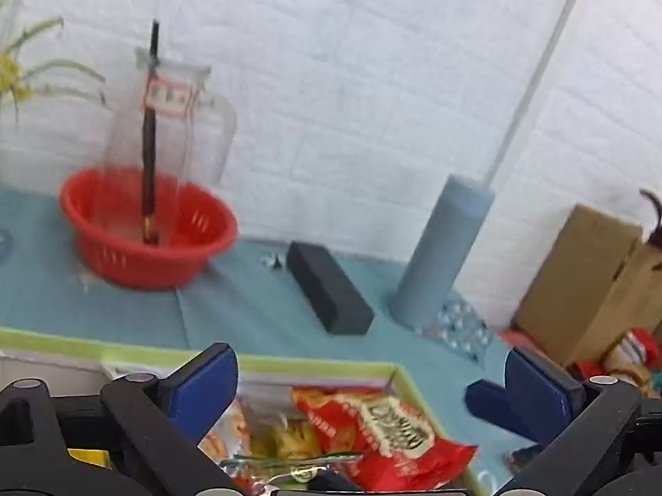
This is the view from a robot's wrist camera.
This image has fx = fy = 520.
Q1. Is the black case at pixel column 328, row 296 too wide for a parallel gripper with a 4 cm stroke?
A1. Yes

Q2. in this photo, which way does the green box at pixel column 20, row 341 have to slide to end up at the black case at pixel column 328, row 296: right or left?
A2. Right

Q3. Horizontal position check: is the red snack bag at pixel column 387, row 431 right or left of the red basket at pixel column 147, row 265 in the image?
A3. Right

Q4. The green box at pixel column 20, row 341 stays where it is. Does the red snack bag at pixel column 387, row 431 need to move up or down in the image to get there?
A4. Up

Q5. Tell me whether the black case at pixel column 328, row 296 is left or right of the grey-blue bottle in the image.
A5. Left

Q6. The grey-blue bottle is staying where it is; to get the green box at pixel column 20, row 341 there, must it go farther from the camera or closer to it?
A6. Farther

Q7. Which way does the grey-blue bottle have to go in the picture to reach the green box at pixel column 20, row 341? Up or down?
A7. Down

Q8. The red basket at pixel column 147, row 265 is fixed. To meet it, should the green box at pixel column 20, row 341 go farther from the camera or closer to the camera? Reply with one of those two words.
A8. Farther

